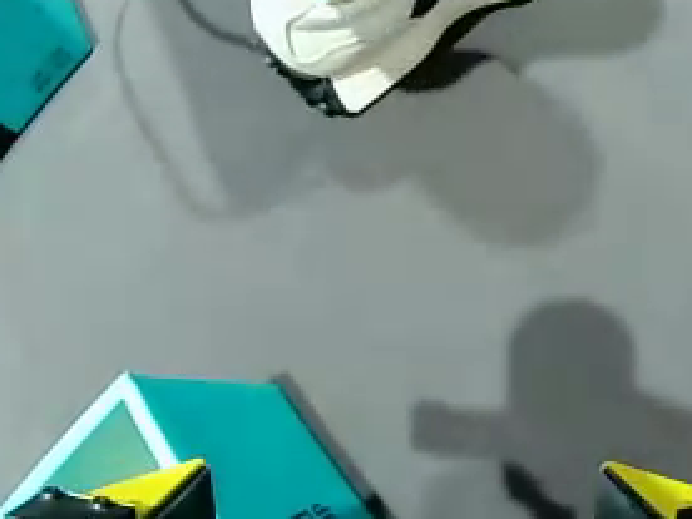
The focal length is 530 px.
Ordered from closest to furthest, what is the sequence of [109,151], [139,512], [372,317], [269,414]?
1. [139,512]
2. [269,414]
3. [372,317]
4. [109,151]

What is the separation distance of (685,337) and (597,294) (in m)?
0.060

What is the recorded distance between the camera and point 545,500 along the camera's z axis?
10.33 inches

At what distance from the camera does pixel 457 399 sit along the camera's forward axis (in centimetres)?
29.3

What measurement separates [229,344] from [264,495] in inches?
5.63

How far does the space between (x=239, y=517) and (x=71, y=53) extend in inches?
18.79

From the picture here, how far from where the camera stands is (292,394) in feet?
1.066

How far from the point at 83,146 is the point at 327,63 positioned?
270 millimetres

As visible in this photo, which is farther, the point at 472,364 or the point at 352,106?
the point at 352,106

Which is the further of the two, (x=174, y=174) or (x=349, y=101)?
(x=174, y=174)

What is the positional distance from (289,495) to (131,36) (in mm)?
442

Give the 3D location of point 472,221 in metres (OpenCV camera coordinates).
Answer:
(0.076, -0.023, 0.314)

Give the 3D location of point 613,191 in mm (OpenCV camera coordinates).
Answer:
(160, -43, 290)

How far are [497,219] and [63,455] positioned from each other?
269 millimetres

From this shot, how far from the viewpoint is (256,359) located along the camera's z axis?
1.109ft

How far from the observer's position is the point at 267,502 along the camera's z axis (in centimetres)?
21.5

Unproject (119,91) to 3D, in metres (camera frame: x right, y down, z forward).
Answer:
(-0.215, -0.155, 0.446)

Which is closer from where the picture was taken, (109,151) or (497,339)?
(497,339)

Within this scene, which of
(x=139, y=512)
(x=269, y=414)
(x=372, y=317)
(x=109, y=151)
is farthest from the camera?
(x=109, y=151)

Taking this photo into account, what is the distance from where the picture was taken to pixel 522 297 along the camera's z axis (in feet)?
0.965

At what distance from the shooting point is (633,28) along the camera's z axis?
30.9cm

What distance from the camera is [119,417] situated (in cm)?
20.8

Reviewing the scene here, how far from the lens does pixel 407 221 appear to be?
1.073 feet
